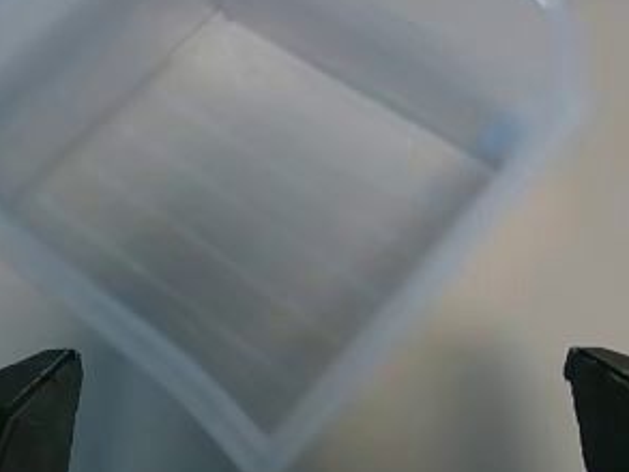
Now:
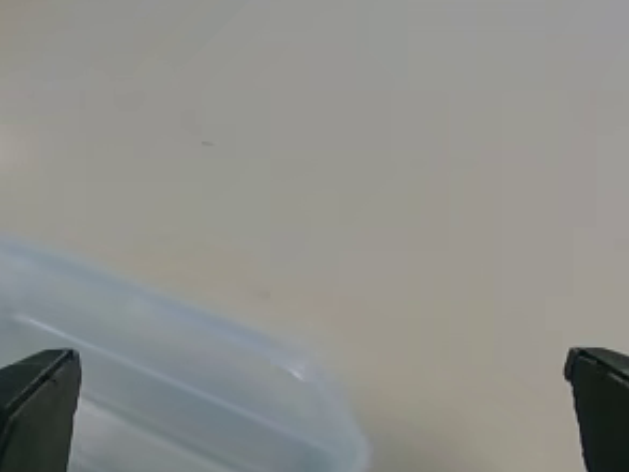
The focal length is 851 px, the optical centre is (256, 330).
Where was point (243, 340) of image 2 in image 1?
out of view
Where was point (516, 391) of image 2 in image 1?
out of view
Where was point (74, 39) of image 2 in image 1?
out of view
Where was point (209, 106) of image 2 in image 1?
out of view
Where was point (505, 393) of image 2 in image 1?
out of view
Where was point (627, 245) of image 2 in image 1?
out of view
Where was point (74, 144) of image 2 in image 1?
out of view
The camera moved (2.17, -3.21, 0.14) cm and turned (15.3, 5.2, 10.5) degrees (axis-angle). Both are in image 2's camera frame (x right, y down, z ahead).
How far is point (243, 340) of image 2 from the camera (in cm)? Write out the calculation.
In image 1: out of view, so can't triangulate
Estimated depth ≈ 22.7 cm
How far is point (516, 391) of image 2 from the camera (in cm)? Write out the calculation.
In image 1: out of view, so can't triangulate
Estimated depth ≈ 20.6 cm
